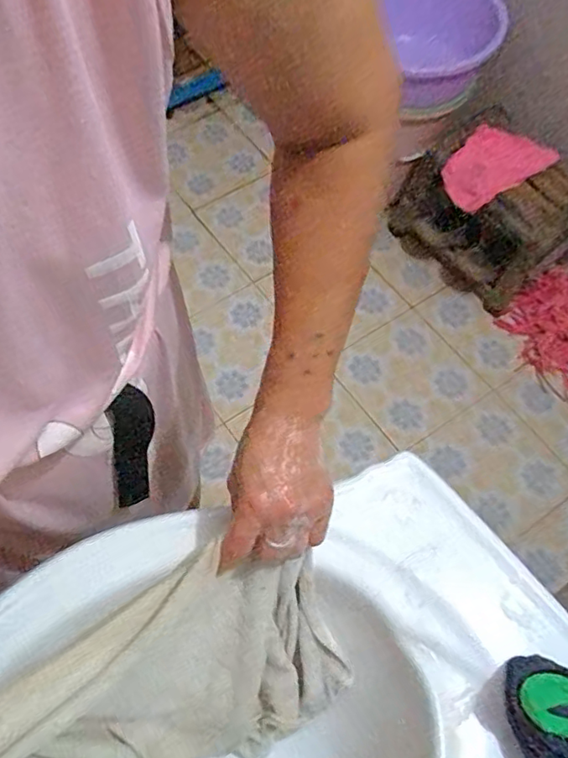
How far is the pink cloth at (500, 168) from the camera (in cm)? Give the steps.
Opposite edges: (455, 206), (552, 148)
True size ≈ 25.8 cm
Size in pixels = sqrt((552 - 455)^2 + (206 - 148)^2) = 113 px
Focal length ≈ 560 px
Depth = focal length * true size / size in pixels = 560 * 25.8 / 113 = 127.9 cm
